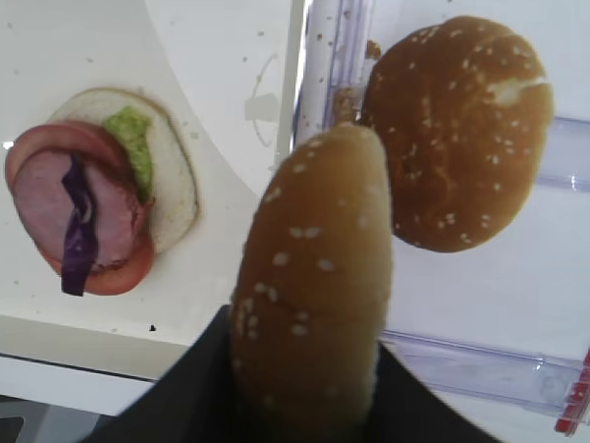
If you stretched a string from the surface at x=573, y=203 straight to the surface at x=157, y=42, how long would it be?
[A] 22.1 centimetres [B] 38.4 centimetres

[A]

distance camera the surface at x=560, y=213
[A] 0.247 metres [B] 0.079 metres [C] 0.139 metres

[A]

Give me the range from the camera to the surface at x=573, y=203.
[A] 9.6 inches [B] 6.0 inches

[A]

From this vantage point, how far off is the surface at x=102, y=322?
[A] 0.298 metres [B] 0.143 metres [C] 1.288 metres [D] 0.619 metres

[A]

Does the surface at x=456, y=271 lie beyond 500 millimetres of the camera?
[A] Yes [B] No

[B]

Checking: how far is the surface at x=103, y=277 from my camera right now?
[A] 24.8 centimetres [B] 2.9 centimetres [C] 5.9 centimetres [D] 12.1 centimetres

[A]

